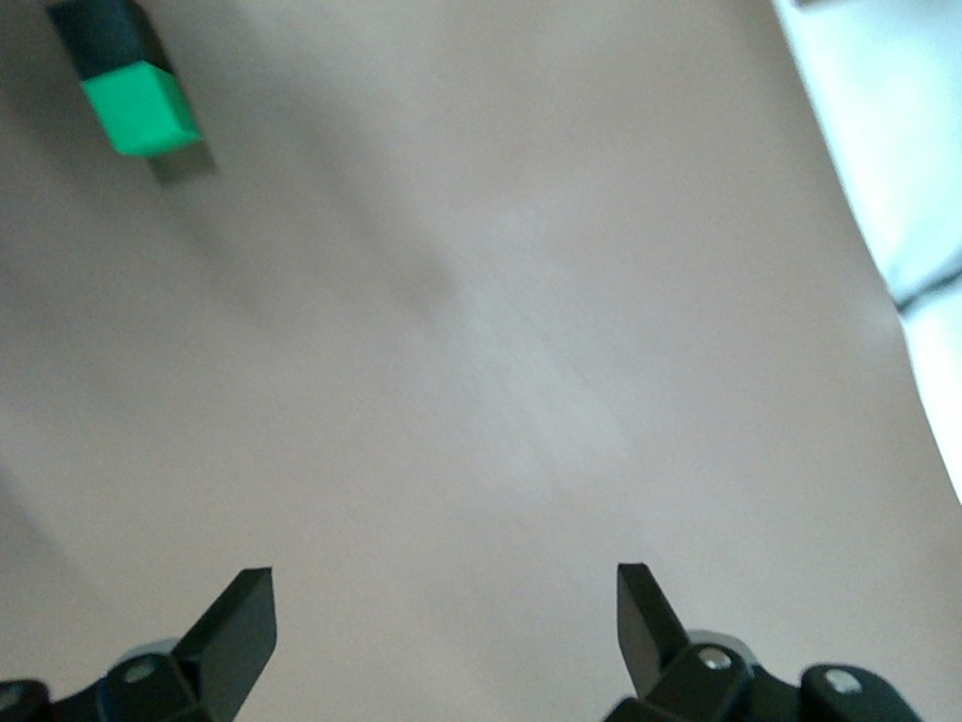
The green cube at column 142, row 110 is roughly 4.4 cm across.
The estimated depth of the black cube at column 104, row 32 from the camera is 28.5 cm.
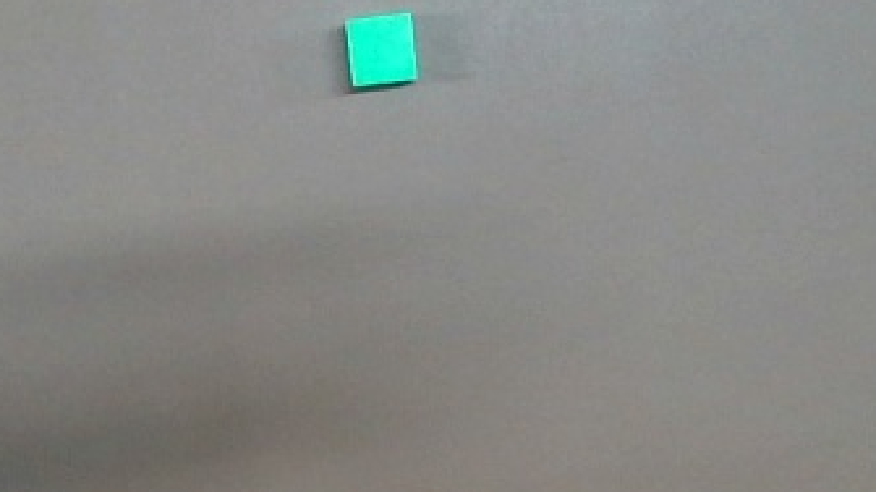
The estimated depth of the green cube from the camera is 53.3 cm.
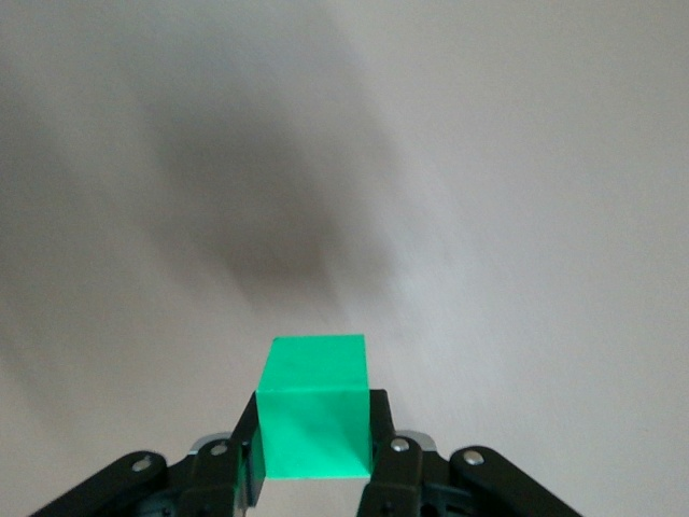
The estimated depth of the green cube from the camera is 12.5 cm.
